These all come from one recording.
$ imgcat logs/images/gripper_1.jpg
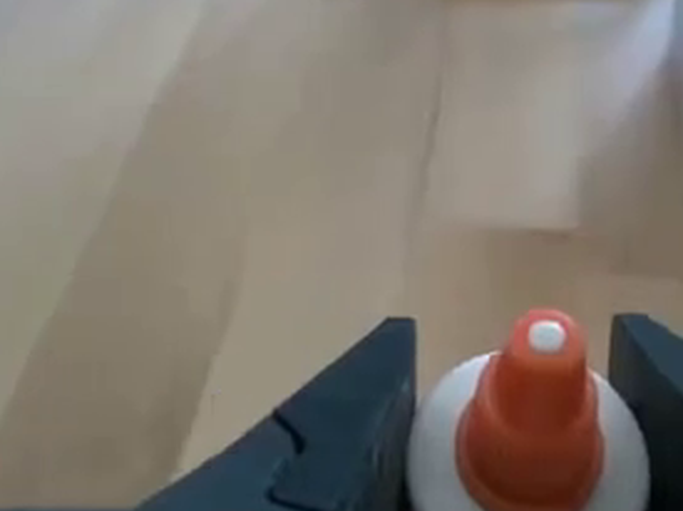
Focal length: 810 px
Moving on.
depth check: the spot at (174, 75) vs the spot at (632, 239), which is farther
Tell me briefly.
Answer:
I'd go with the spot at (174, 75).
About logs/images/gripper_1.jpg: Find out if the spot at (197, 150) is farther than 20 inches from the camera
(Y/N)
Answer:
N
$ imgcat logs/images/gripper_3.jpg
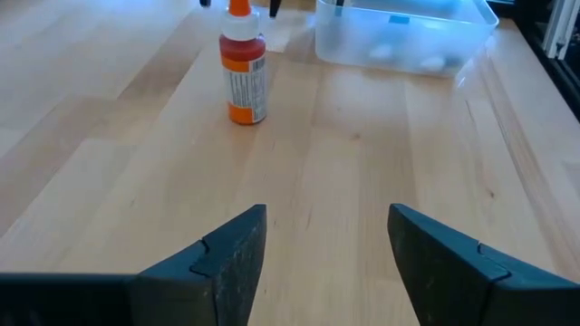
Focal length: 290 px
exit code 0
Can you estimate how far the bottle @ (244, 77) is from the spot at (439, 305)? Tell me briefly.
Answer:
Roughly 8.3 inches.
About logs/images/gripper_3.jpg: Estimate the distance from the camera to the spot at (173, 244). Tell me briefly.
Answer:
Looks like 7.9 inches.
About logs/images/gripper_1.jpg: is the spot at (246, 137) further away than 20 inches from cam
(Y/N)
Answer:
N
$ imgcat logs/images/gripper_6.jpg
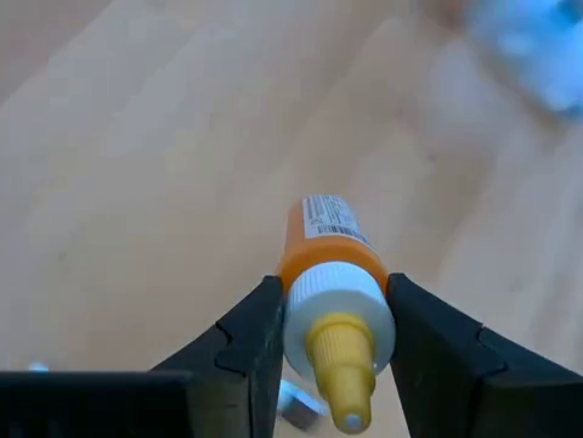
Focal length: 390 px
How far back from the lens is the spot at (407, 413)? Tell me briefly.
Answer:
Somewhere near 3.3 inches.
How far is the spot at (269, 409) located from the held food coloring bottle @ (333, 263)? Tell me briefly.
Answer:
Just about 1.4 inches.
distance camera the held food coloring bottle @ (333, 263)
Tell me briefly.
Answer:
About 3.8 inches.
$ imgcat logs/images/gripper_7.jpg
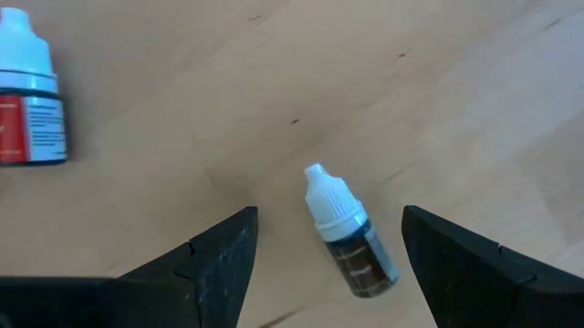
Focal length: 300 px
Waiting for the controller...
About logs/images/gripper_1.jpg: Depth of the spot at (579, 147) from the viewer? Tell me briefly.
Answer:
It's 9.9 inches away.
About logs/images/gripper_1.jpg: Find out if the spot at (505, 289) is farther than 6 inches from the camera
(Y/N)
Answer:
Y
